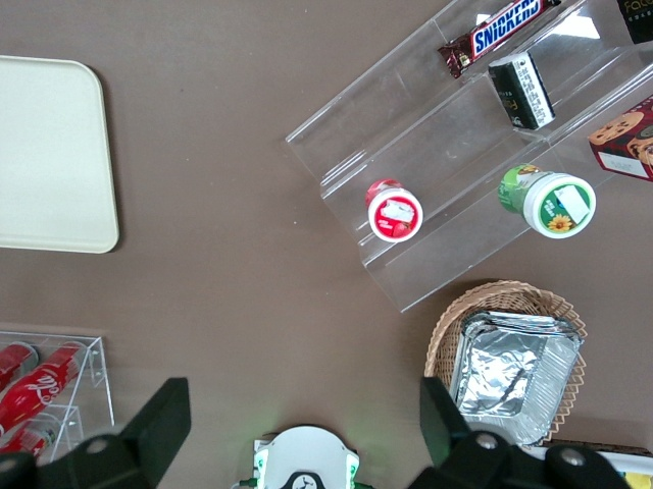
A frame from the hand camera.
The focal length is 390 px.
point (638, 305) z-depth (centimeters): 61.6
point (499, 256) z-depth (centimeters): 59.2
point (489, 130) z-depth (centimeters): 46.0
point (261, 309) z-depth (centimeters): 62.6
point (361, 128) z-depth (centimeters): 53.4
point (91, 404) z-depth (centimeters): 68.8
